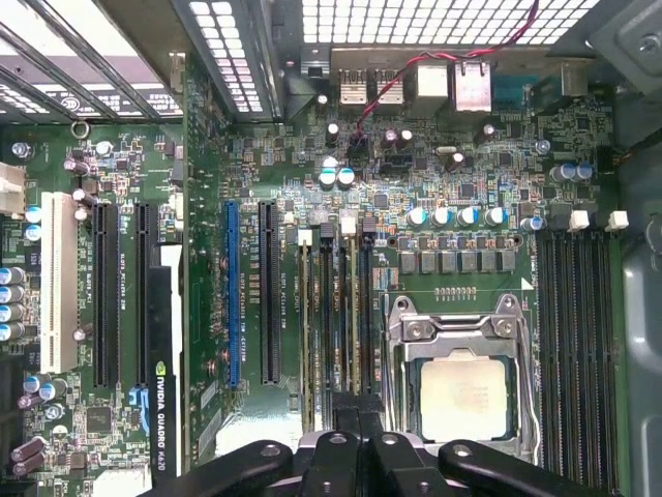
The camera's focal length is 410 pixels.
depth from camera for the surface at [282, 480]
=> Approximately 103 millimetres.
Checking: how far is the surface at [493, 279] from my camera right now?
=> It's 213 millimetres away.
What is the distance between the camera and the surface at [541, 310]?
=> Maybe 213 millimetres.
What's the distance to the surface at [273, 432] from the camera position?
=> Somewhere near 206 millimetres.
